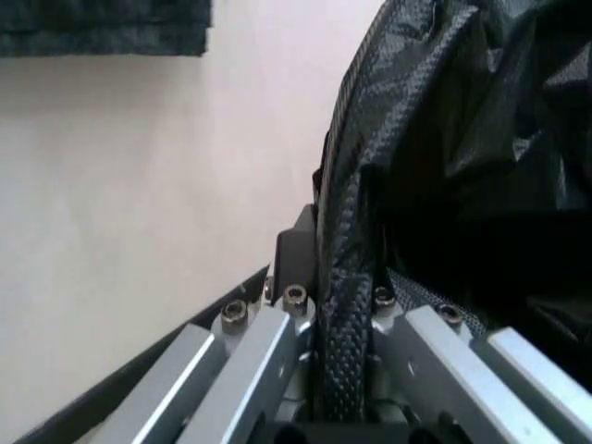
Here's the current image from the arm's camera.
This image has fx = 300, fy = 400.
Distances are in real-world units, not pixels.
Kindly provide the distance between pixel x=105, y=318 and pixel x=144, y=308. Tell me briefly.
Answer: Somewhere around 5.7cm.
Taking depth into account, what's the distance between pixel x=236, y=100 and pixel x=194, y=157? Tell me briefly.
Answer: 9.9cm or so.
Do you think pixel x=215, y=250 or pixel x=105, y=318 is closer to the camera? Tell me briefly.
Answer: Pixel x=105, y=318 is closer.
Distance from pixel x=215, y=250 to pixel x=300, y=117? Tell me briefly.
Answer: Approximately 26.0cm.
Which of pixel x=144, y=308 and pixel x=300, y=117 is at the front, depth-wise? Tell me briefly.
Answer: It's pixel x=144, y=308.
In this picture, how far from the camera is pixel x=114, y=106? Tell me briefly.
Answer: The camera is 36.8cm from pixel x=114, y=106.
Work out how far pixel x=194, y=157 is from the camera's viewpoint. Tell me briefly.
Answer: Estimated at 47.0cm.
